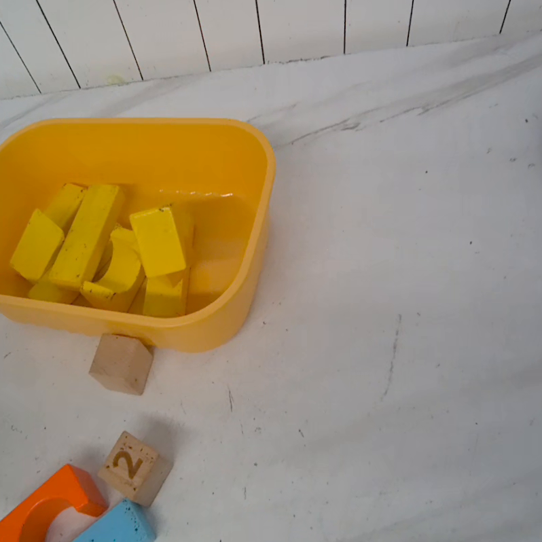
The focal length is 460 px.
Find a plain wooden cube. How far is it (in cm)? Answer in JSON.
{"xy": [121, 362], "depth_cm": 31.5}
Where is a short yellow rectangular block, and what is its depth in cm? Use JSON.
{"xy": [76, 263], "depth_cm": 35.7}
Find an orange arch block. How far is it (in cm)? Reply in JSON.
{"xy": [67, 489], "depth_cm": 28.5}
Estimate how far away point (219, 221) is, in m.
0.382
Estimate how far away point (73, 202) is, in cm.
40.9
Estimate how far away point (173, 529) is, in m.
0.289
